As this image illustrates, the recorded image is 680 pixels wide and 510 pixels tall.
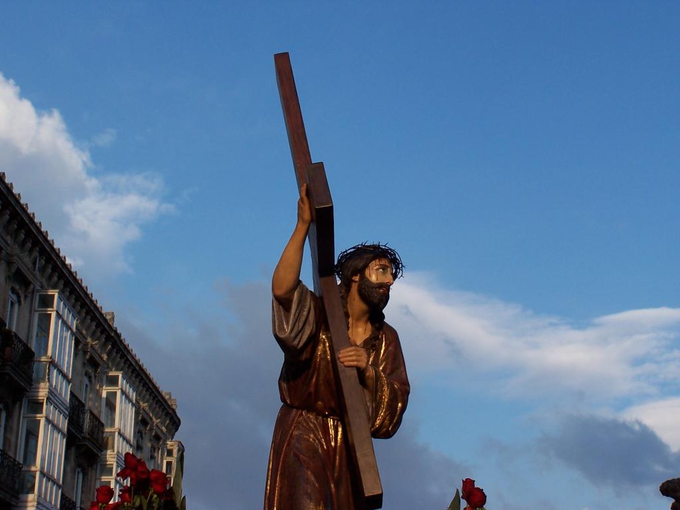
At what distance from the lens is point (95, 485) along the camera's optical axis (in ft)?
108

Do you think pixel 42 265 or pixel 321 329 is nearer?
pixel 321 329

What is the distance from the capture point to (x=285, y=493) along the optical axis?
5219 mm

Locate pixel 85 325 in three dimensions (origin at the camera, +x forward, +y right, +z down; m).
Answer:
(32.66, -8.68, 2.39)

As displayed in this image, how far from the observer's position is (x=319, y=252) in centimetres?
534

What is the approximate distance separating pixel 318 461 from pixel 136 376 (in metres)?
34.1

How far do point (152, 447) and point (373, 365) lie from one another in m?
37.4

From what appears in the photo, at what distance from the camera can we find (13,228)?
26.4 metres

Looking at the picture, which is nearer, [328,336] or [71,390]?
[328,336]

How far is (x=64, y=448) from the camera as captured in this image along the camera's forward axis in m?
29.3

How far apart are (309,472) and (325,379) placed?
1.78 feet

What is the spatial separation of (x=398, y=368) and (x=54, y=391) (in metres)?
24.1

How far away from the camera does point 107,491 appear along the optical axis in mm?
5930

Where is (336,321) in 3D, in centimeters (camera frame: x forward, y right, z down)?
(534, -2, 37)

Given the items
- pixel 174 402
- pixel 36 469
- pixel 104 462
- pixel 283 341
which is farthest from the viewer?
pixel 174 402

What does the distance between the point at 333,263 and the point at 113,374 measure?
3155cm

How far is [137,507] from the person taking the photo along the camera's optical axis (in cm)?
573

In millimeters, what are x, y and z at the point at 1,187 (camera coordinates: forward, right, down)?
(24766, -8767, -1747)

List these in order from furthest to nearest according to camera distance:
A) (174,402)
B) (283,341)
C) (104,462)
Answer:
(174,402), (104,462), (283,341)

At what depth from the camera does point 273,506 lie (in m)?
5.23

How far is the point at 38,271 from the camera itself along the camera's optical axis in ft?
93.4

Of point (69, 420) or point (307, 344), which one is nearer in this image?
point (307, 344)

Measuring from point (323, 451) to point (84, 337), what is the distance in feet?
93.1
